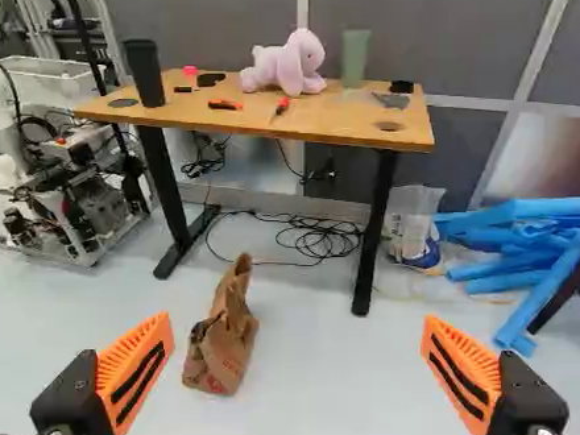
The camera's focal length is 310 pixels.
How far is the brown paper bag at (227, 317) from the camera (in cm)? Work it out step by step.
Real size ≈ 44.7 cm
Edge pixels: (207, 390), (246, 254)
Apparent size = √((246 - 207)² + (390 - 254)²) = 141 px
Depth = focal length × real size / apparent size = 310 × 44.7 / 141 = 98.3 cm
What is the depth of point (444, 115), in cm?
130.6
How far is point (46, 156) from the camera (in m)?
1.214
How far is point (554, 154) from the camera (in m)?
1.336
